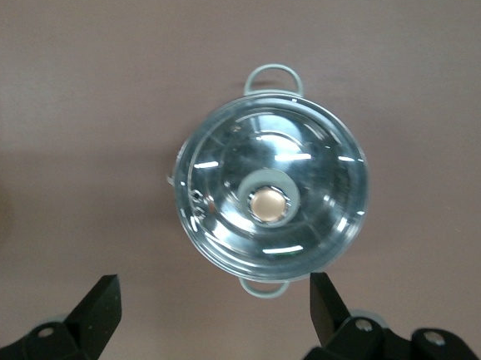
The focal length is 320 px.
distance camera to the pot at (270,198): 35.2 centimetres.
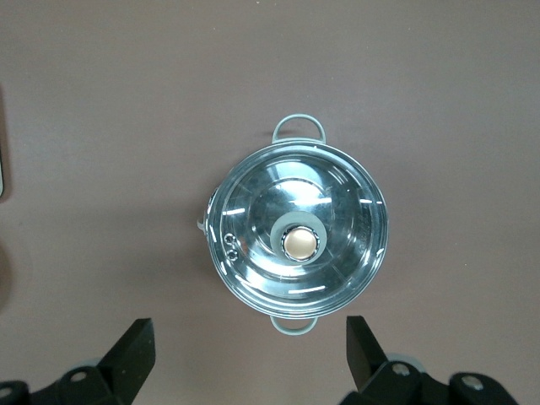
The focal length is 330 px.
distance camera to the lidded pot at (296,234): 38.3 centimetres.
